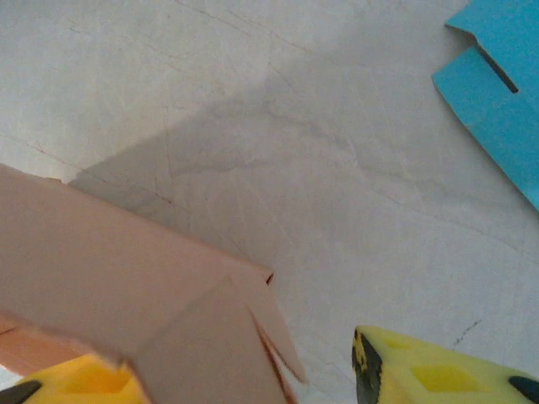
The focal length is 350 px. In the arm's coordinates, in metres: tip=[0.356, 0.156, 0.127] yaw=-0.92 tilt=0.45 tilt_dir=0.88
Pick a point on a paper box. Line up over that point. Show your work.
Paper box: pixel (497, 88)
Going straight down, the gripper lands at: (293, 269)
Offset right in the picture: about 0.103 m
Offset up in the picture: about 0.094 m
Picture right, in the arm's axes = (cos(yaw), sin(yaw)) = (cos(-0.92), sin(-0.92)) = (0.606, -0.796)
Picture up, in the arm's axes = (-sin(yaw), cos(yaw)) = (0.796, 0.606)
Move = offset right * picture right + offset up * picture up = 0.103 * (0.606, -0.796) + 0.094 * (0.796, 0.606) = (0.137, -0.025) m
Target = tip + move = (0.356, 0.156) + (0.137, -0.025) = (0.493, 0.131) m
Distance to move = sqrt(0.137^2 + (-0.025)^2) = 0.139 m
Lined up already (within 0.02 m)? 0.139 >= 0.02, so no
